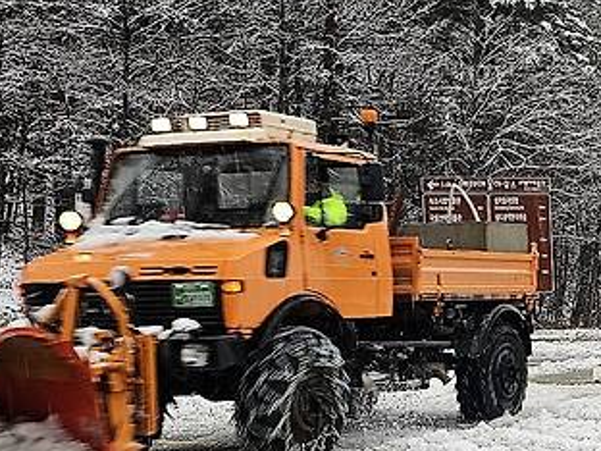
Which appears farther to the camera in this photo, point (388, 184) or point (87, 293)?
point (388, 184)

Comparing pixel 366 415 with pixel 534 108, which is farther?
pixel 534 108

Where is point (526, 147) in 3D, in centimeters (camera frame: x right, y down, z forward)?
(654, -225, 3916)

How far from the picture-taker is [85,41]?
32455mm

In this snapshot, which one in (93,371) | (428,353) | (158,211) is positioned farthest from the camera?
(428,353)

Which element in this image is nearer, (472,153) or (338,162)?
(338,162)

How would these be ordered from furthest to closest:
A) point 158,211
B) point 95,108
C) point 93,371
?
point 95,108 → point 158,211 → point 93,371

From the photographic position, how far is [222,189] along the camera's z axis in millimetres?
10991

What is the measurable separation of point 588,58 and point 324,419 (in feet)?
121

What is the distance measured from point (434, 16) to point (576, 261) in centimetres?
1339

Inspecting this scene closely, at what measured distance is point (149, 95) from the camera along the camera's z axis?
31322mm

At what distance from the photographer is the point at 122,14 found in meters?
31.8

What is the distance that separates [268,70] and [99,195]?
23903 millimetres

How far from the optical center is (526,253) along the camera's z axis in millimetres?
15060

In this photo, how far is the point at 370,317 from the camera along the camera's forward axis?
39.5 ft

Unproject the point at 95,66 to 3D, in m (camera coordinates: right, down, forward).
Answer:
(-4.83, -3.74, 31.95)

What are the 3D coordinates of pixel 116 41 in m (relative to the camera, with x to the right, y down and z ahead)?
(-4.39, -4.39, 32.38)

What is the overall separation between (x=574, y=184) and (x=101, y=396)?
34166mm

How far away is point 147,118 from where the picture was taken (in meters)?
31.7

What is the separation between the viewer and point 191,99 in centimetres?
3291

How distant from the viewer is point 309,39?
35.1 m

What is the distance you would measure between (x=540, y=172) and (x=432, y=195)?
16.4 metres

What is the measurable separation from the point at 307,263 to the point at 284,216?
1.63 ft
